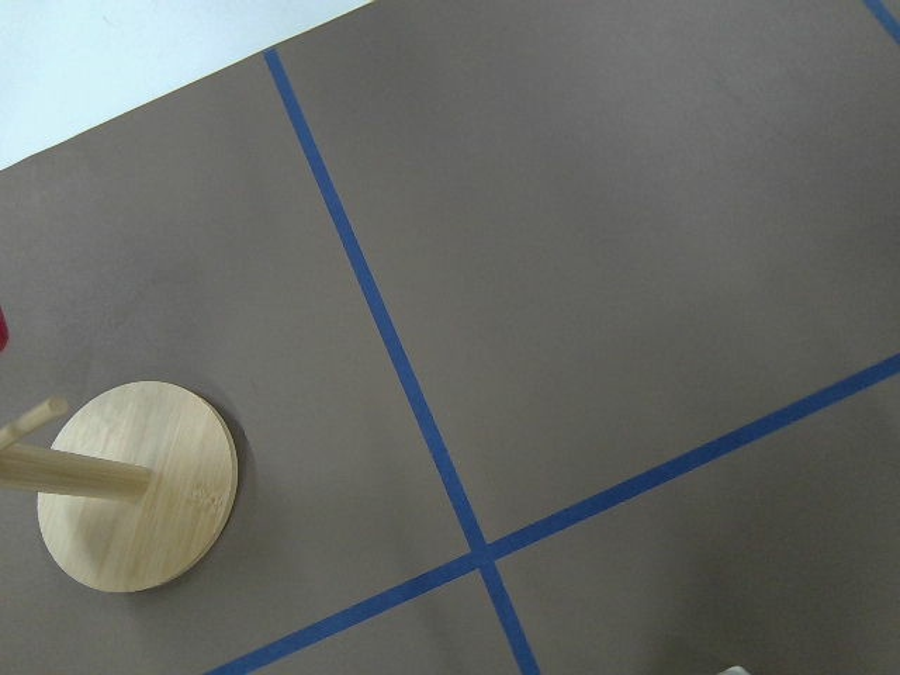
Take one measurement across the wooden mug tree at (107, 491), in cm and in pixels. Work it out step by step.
Real size ≈ 12.9 cm
Edges: (38, 505), (236, 467)
Size in pixels = √((236 − 38)² + (505 − 467)²) = 202 px
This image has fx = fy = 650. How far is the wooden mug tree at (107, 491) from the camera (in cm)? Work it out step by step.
Depth = focal length × real size / size in pixels = 650 × 12.9 / 202 = 41.5 cm
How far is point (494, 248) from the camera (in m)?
0.436
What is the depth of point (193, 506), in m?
0.397
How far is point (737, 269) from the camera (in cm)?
41.4
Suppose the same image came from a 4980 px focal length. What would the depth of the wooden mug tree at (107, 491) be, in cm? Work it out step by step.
Depth = focal length × real size / size in pixels = 4980 × 12.9 / 202 = 318.0 cm
